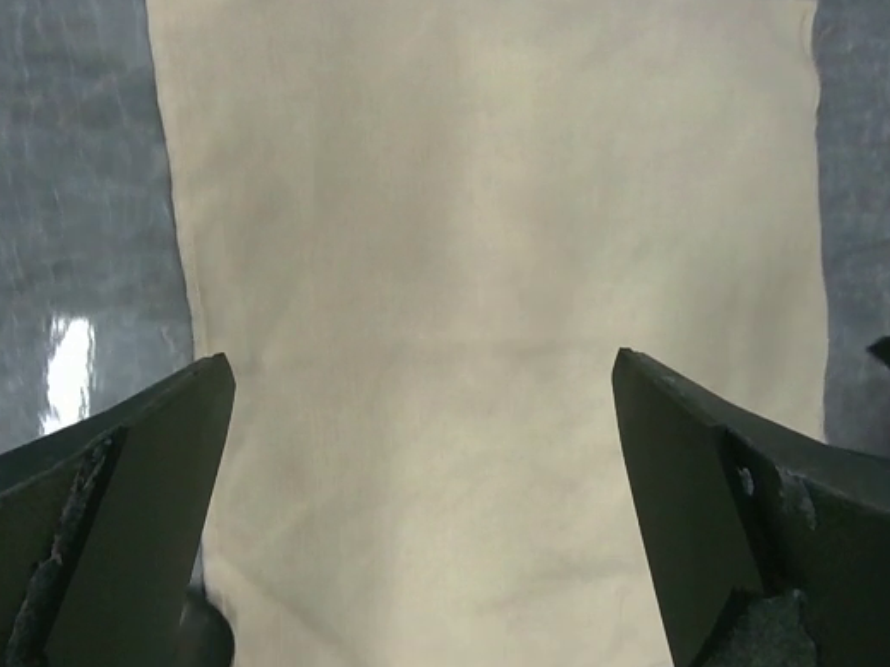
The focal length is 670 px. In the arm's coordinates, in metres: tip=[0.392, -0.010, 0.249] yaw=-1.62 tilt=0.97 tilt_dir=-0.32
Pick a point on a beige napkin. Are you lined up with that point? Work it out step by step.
Beige napkin: pixel (462, 180)
Spot straight below the gripper: (269, 336)
Error right in the image ~ 0.117 m
Error up in the image ~ 0.095 m
Image right, in the arm's axes = (cos(yaw), sin(yaw)) = (cos(-1.62), sin(-1.62)) = (-0.049, -0.999)
Image up, in the arm's axes = (-sin(yaw), cos(yaw)) = (0.999, -0.049)
Move = error right * image right + error up * image up = 0.117 * (-0.049, -0.999) + 0.095 * (0.999, -0.049) = (0.089, -0.122) m
Goal = tip + move = (0.392, -0.010) + (0.089, -0.122) = (0.481, -0.132) m
Distance to move = sqrt(0.089**2 + (-0.122)**2) = 0.151 m
Lined up (within 0.02 m)? 0.151 >= 0.02, so no
